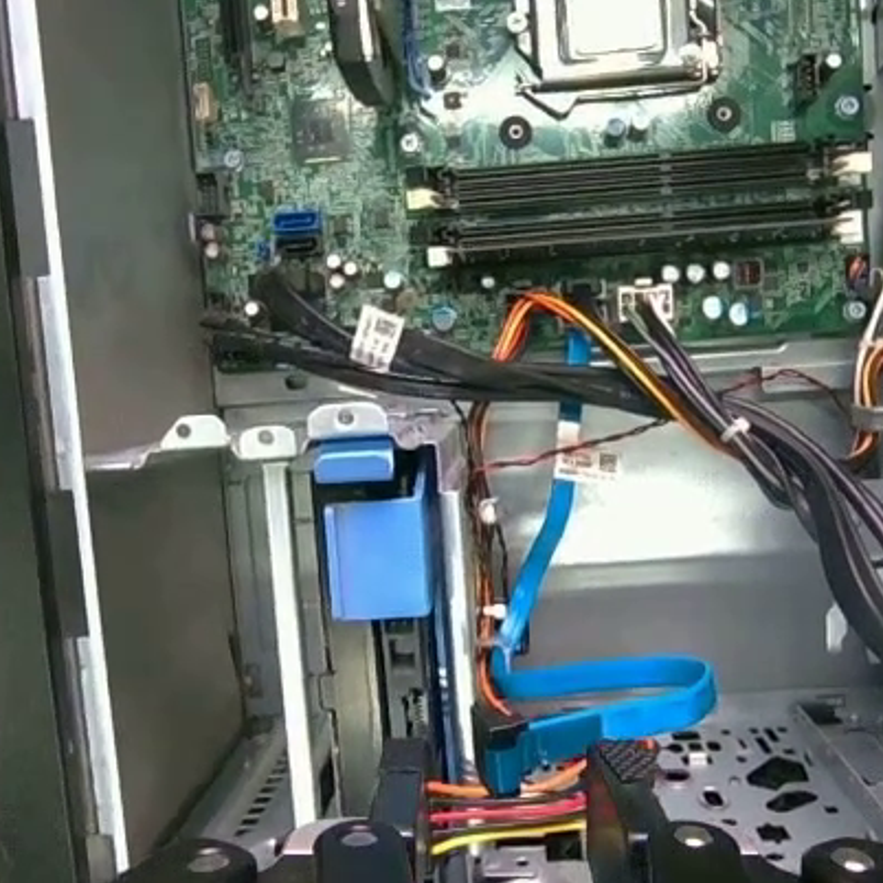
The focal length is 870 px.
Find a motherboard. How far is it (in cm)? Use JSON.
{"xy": [462, 108], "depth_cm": 31.9}
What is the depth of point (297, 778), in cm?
20.0
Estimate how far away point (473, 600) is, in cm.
25.8
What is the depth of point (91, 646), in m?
0.186
